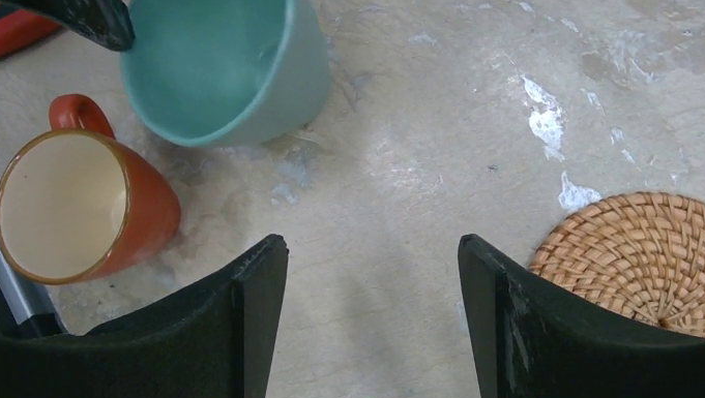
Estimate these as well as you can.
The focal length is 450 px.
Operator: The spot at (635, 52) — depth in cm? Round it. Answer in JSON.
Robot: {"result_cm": 20}
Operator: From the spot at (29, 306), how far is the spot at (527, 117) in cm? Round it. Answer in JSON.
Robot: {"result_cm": 27}
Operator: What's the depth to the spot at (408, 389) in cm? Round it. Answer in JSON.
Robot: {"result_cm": 20}
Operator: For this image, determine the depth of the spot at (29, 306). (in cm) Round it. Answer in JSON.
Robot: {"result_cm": 25}
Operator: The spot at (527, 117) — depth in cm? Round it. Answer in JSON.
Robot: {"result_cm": 20}
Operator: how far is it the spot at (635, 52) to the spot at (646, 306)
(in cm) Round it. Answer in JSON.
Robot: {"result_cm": 11}
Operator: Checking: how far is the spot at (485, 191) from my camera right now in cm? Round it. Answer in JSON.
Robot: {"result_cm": 20}
